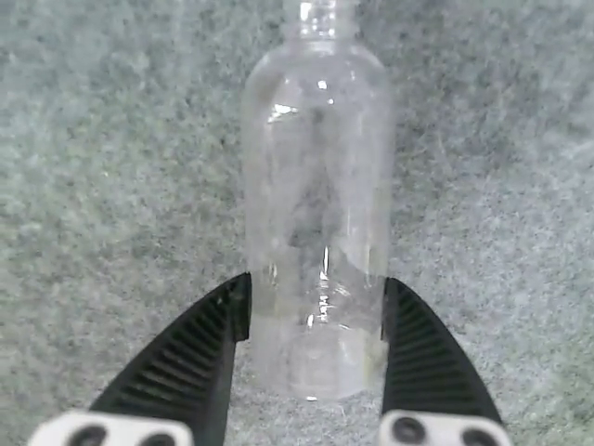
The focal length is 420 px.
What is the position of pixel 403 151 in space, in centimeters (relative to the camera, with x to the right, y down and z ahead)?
(3.1, -2.2, 13.0)

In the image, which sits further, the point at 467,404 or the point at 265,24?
the point at 265,24

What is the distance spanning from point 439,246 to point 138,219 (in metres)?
0.098

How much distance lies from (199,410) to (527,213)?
0.381 ft

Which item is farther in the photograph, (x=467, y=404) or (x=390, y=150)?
(x=390, y=150)

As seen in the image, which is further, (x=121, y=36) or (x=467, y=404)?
(x=121, y=36)

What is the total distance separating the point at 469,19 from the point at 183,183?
9.6 cm

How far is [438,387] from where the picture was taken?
3.44 inches

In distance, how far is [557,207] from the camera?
0.138 m

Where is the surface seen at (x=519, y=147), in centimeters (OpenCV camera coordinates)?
(6.7, -2.4, 13.1)

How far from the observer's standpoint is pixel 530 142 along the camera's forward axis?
131 millimetres

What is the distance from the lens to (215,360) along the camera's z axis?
3.81 inches

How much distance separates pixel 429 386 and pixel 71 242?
0.113m

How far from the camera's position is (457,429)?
74 mm

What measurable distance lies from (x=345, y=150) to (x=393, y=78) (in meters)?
0.027

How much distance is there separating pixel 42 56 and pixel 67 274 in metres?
0.066

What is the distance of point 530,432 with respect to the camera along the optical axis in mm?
167

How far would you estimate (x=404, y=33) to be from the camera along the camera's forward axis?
0.120 m

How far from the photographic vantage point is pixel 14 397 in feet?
0.491

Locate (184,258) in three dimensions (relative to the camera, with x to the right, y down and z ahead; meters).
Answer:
(-0.039, 0.012, 0.137)

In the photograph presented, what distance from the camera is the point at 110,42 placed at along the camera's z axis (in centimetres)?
11.6
